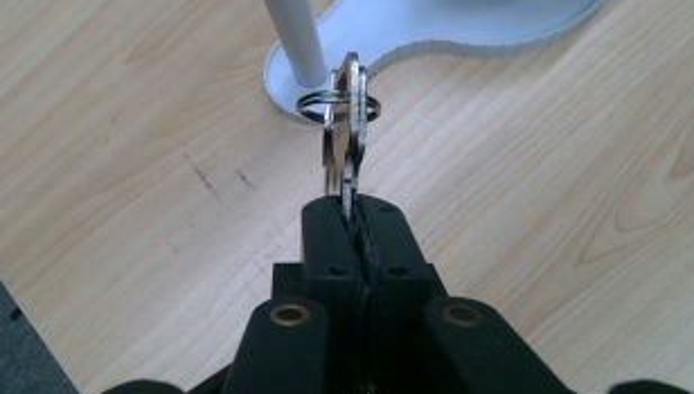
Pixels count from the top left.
Taking depth into account, the white stand at <289, 16> and the point at <485, 350> are 18.7 cm apart.
Of the point at <93, 203> and the white stand at <289, 16>, the one with the larger depth is the point at <93, 203>.
Looking through the camera, the point at <577, 57> is about 30.6 cm away.
The depth of the point at <30, 253> is 30.4 cm.
The point at <219, 203> lies at roughly 30.2 cm from the camera.
